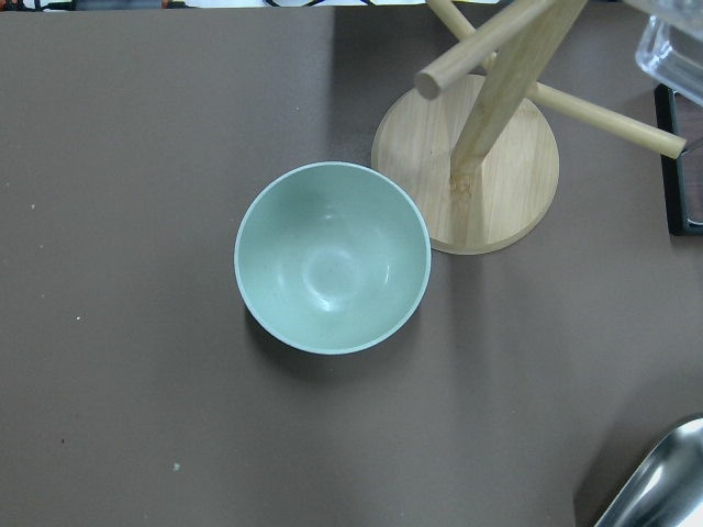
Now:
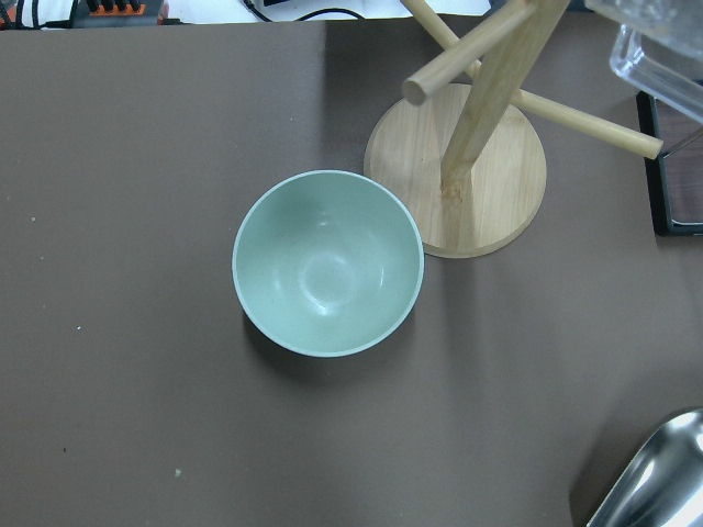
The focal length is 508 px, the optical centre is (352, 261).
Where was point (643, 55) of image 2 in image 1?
[671, 49]
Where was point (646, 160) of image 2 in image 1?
[663, 158]
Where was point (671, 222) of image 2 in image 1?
[687, 221]
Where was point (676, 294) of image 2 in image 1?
[689, 296]
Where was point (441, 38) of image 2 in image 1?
[455, 28]
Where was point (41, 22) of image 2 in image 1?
[43, 4]
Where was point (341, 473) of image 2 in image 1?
[341, 471]
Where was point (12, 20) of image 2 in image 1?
[14, 1]
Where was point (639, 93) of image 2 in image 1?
[658, 87]
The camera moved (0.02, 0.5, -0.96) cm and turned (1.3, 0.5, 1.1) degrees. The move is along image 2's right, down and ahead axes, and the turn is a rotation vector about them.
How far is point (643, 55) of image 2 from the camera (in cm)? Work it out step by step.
Match in image 1: (671, 49)
Lens distortion: small
Corrected for the turn = (671, 49) rotated by (-1.3, -0.5, -1.1) degrees = (658, 58)
Parallax in x = 658 − 643 = 15 px
Pixels from centre = 658 − 352 = 306 px
Depth = (focal length × move right − pixels from centre × move ahead) ÷ parallax = (508 × 0.02 − 306 × (-0.96)) ÷ 15 = (10.16 − (-293.76)) ÷ 15 = 303.92 ÷ 15 = 20.3 cm
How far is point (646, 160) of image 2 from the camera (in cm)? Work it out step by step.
Match in image 1: (663, 158)
Lens distortion: small
Corrected for the turn = (663, 158) rotated by (-1.3, -0.5, -1.1) degrees = (654, 165)
Parallax in x = 654 − 646 = 8 px, too small to triangulate
Estimated depth ≈ 42.9 cm
